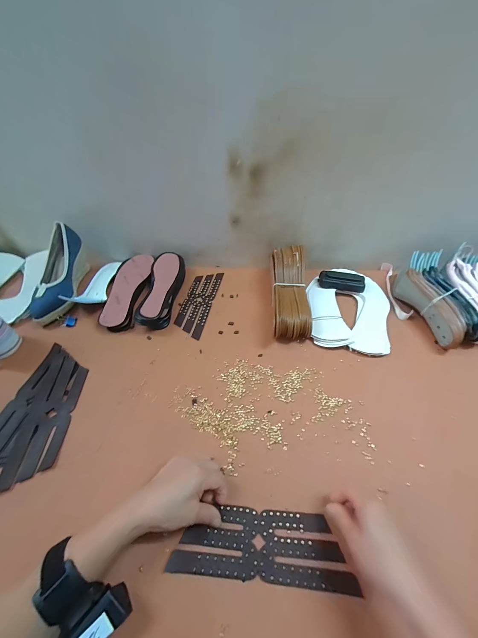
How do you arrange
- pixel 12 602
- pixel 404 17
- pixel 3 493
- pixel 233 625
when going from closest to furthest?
1. pixel 12 602
2. pixel 233 625
3. pixel 3 493
4. pixel 404 17

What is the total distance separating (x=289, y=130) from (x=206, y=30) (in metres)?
0.279

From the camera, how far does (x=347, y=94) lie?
1.584 ft

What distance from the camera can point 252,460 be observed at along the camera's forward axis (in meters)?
0.378

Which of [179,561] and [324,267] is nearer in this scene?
[179,561]

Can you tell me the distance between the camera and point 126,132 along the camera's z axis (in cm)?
63.1

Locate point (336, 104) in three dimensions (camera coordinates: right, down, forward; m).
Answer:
(0.193, -0.425, 0.492)

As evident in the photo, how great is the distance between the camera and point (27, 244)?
1.949 ft

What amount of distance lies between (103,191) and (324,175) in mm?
538

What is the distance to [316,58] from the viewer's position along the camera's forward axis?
1.485 ft

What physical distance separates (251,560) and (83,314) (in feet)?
1.752

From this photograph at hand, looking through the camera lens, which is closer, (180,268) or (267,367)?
(267,367)

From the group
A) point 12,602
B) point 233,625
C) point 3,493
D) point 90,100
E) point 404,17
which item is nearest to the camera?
point 12,602

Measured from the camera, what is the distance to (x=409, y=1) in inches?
16.48

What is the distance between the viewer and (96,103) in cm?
56.1

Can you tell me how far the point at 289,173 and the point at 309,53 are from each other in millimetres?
187

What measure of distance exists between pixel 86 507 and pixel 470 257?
0.894m

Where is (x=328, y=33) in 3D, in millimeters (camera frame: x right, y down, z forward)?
(158, -505, 438)

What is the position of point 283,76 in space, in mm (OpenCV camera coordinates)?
(81, -443, 452)

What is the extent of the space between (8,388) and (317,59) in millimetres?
837

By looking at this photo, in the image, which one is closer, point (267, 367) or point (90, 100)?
point (267, 367)

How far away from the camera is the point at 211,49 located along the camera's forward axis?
1.749 feet

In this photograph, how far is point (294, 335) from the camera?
504 mm
